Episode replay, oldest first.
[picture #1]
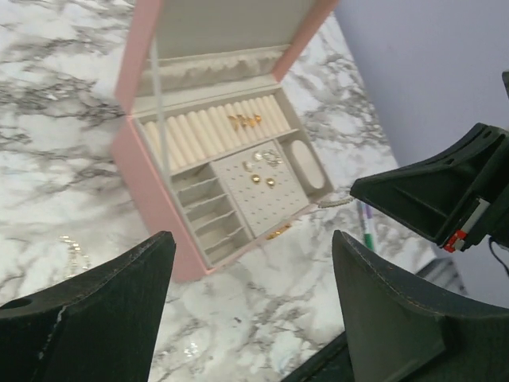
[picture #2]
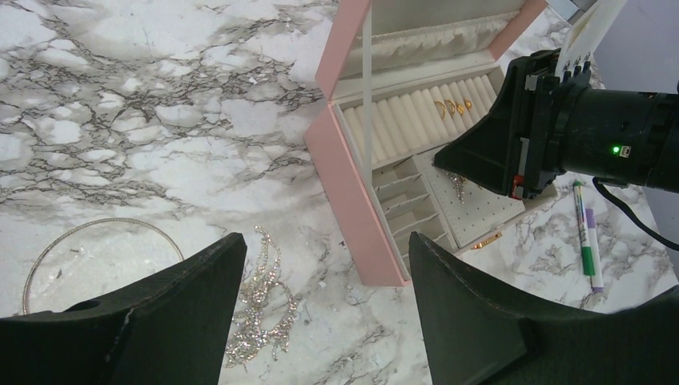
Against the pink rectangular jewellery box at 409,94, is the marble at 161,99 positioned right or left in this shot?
left
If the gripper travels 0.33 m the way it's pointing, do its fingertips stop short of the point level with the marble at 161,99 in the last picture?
no
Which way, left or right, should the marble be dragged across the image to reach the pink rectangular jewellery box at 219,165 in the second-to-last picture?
right
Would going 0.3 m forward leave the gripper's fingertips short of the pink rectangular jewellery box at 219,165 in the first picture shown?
no
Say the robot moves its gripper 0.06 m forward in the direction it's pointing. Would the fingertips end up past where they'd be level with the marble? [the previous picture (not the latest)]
no
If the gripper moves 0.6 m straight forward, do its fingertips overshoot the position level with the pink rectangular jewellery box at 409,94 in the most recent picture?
yes
